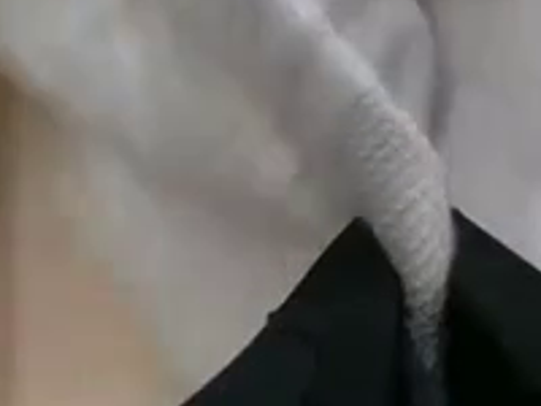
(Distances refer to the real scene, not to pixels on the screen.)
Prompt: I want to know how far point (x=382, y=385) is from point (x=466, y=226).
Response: About 3.6 cm.

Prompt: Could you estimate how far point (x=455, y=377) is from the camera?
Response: About 8.4 cm.

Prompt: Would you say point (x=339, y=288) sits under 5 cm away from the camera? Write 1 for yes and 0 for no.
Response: 0

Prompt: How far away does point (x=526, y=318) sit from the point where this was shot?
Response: About 7.4 cm.

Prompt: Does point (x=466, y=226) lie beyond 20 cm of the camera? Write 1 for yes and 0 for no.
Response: 0

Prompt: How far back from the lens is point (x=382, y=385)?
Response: About 6.6 cm.

